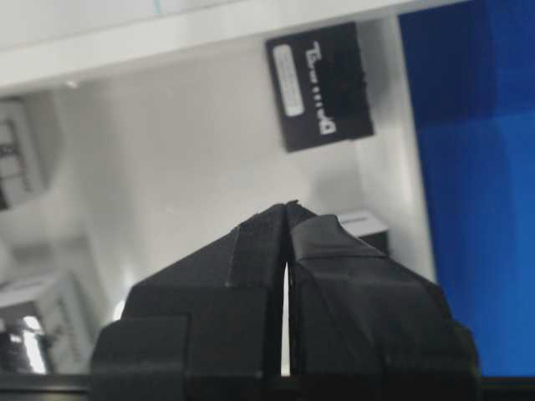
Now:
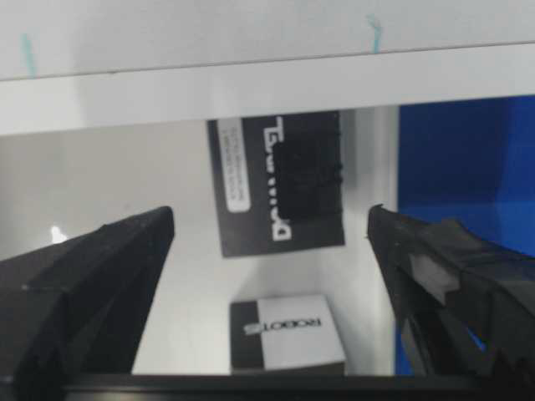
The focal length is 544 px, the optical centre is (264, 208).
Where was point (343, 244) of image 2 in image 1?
[372, 134]
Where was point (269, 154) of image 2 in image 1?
[311, 69]
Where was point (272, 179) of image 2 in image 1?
[316, 87]
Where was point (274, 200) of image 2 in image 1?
[319, 104]
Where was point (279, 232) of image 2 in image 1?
[326, 127]
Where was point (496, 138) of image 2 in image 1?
[482, 67]
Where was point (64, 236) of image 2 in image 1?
[163, 179]
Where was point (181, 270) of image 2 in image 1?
[253, 199]
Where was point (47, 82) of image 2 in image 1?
[168, 17]
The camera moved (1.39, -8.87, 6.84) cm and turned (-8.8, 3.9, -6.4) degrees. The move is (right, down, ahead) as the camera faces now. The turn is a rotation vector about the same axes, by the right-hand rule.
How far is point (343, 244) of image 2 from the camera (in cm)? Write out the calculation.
In image 1: (372, 134)
Lens distortion: small
Without the rotation = (372, 134) rotated by (8.8, -3.9, 6.4) degrees = (349, 59)
Parallax in y = 59 - 244 = -185 px
Pixels from centre = 59 - 208 = -149 px
Depth = (focal length * move down - pixels from centre * move ahead) / parallax = (544 * (-8.87) - (-149) * 6.84) / (-185) = (-4825.28 - (-1019.16)) / (-185) = -3806.12 / (-185) = 20.6 cm
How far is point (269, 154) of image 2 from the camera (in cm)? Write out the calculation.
In image 1: (311, 69)
Lens distortion: small
Without the rotation = (311, 69) rotated by (8.8, -3.9, 6.4) degrees = (296, -19)
Parallax in y = -19 - 154 = -173 px
Pixels from centre = -19 - 208 = -227 px
Depth = (focal length * move down - pixels from centre * move ahead) / parallax = (544 * (-8.87) - (-227) * 6.84) / (-173) = (-4825.28 - (-1552.68)) / (-173) = -3272.6 / (-173) = 18.9 cm
